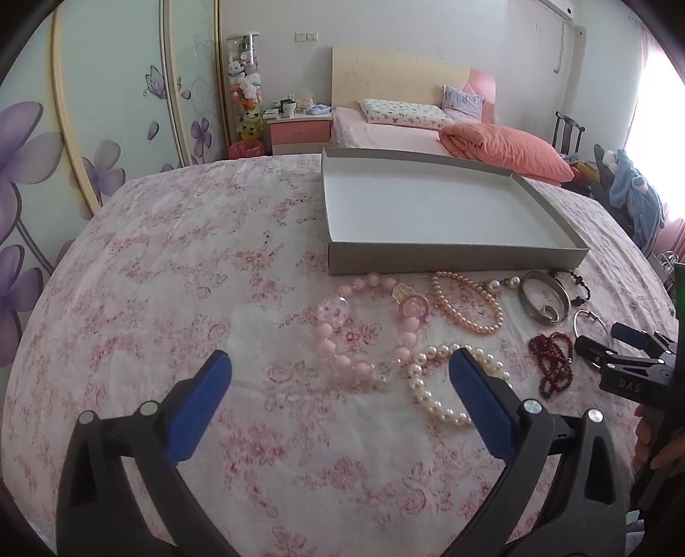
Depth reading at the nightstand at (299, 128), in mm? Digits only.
1674
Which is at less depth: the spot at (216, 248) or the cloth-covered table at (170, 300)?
cloth-covered table at (170, 300)
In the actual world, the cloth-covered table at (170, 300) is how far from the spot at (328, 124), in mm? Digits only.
1868
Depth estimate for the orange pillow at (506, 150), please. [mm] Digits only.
982
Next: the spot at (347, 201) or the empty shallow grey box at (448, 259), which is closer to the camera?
empty shallow grey box at (448, 259)
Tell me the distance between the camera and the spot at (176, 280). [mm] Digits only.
208
